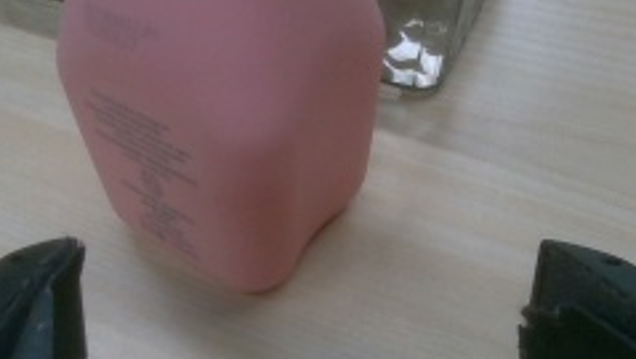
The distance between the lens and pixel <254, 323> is 17cm.
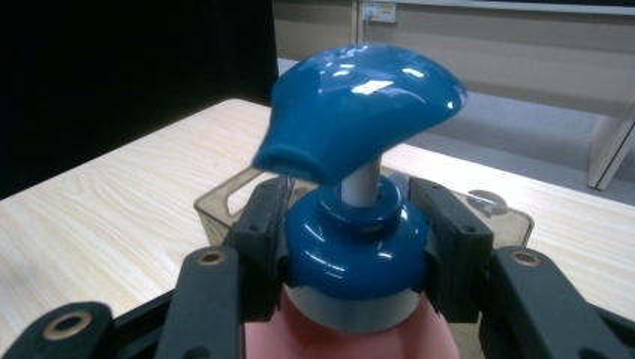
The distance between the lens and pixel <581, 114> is 187cm.
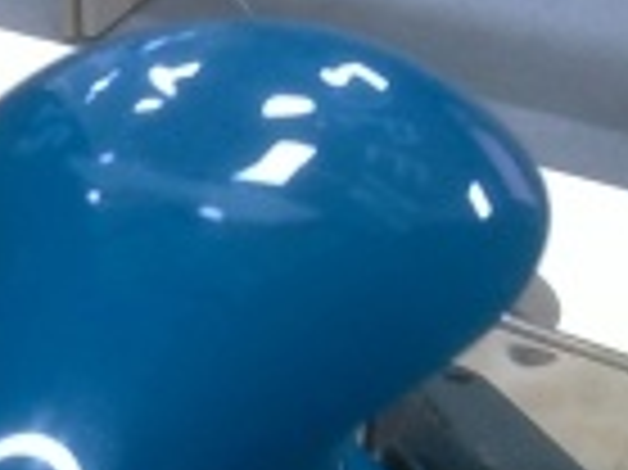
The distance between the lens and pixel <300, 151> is 6cm.
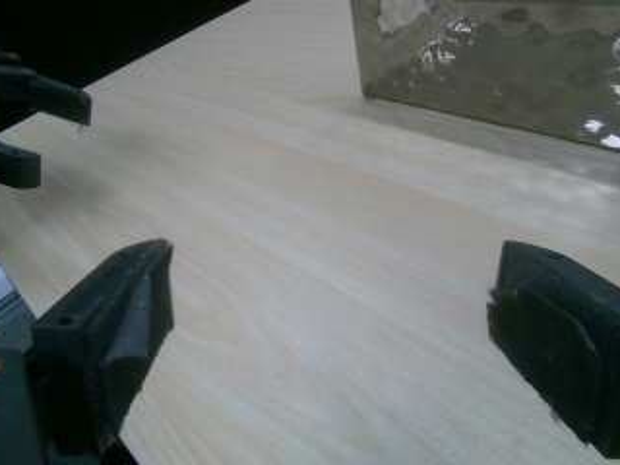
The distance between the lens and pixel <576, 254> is 19cm.
